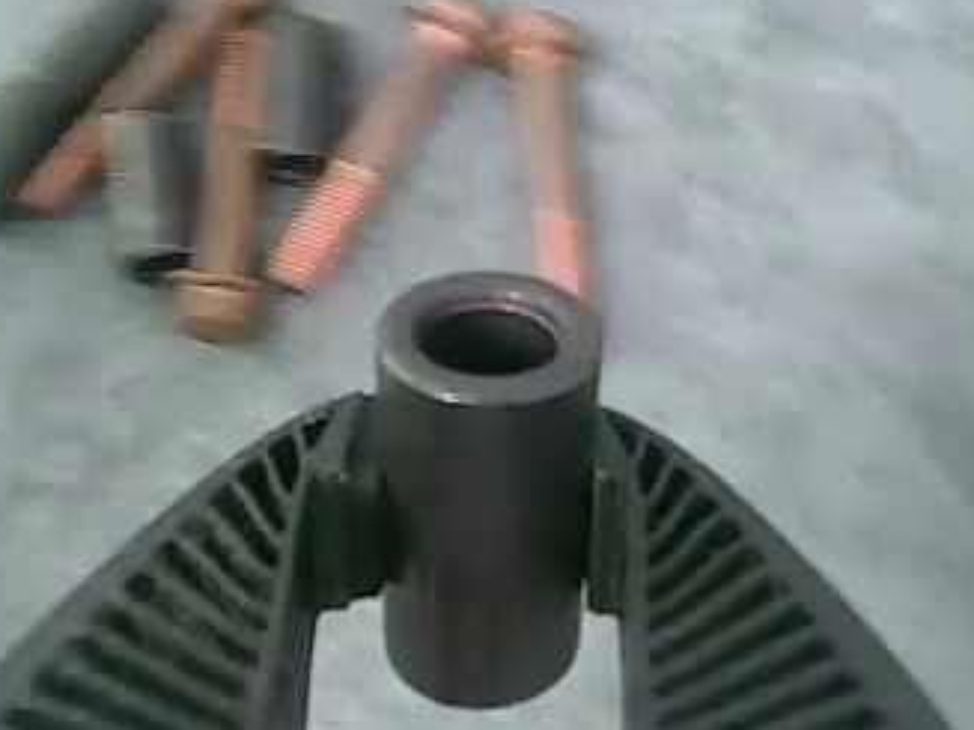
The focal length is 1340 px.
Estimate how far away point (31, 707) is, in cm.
8.7
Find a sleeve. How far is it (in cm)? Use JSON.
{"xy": [487, 403], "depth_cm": 11.2}
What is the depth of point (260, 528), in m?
0.109
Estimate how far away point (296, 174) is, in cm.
29.4
